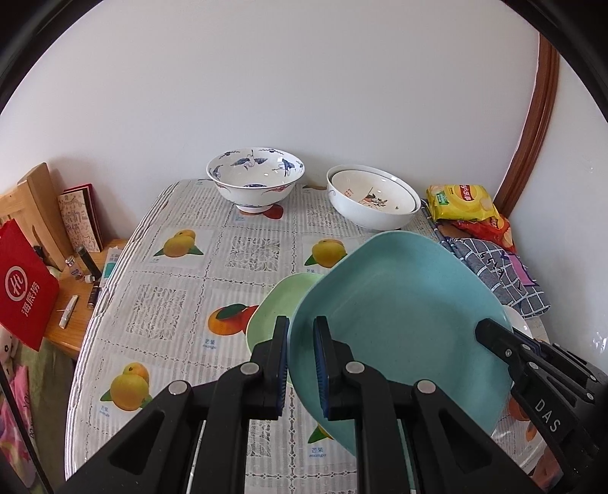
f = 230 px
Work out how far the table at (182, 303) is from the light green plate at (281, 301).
It's about 0.135 m.
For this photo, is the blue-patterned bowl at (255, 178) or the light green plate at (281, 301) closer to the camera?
the light green plate
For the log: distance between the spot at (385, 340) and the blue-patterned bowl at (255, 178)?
My estimate is 0.434 m.
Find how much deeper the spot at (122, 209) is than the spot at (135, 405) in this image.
0.349 m more distance.
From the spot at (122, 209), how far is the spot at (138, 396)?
Approximately 0.571 m.
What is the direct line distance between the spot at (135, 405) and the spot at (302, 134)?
Around 0.556 m.
